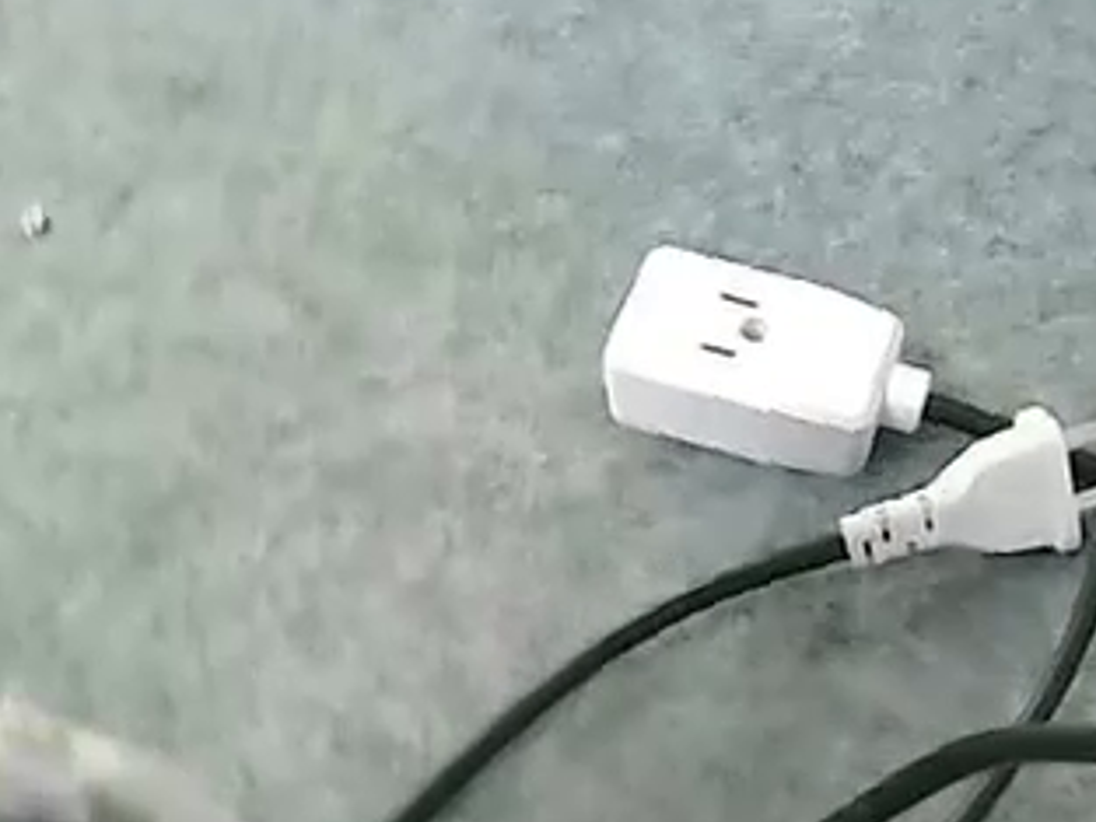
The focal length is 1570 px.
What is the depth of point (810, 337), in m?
0.276
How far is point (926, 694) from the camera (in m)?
0.257
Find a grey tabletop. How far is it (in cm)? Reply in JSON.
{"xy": [299, 120], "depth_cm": 36.1}
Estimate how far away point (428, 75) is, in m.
0.364
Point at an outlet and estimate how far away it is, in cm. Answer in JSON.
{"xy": [751, 358], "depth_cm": 27.5}
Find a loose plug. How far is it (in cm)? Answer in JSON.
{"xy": [996, 501], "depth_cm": 25.9}
